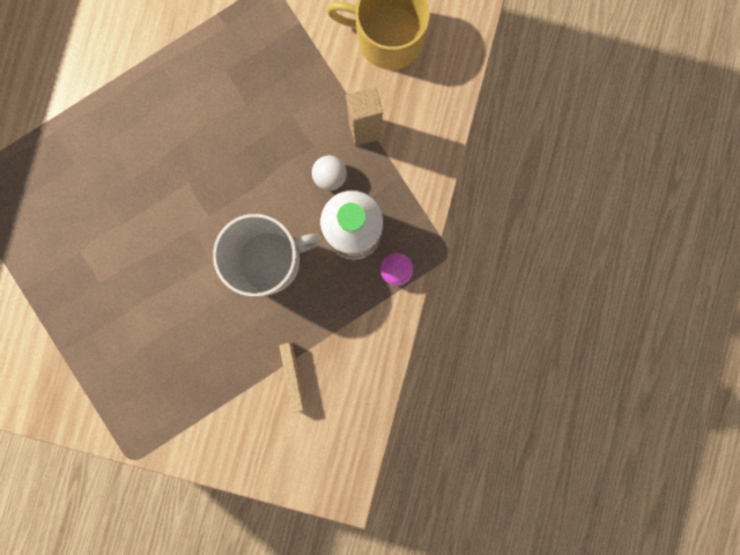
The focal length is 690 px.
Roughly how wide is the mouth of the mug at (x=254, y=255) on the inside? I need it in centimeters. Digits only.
8.6

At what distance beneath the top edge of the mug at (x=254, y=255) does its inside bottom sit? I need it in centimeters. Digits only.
10.7

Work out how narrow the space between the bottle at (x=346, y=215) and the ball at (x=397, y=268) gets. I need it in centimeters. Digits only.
1.8

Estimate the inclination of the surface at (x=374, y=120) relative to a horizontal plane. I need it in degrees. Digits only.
89

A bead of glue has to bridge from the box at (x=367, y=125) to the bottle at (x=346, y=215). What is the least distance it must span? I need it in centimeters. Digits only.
7.5

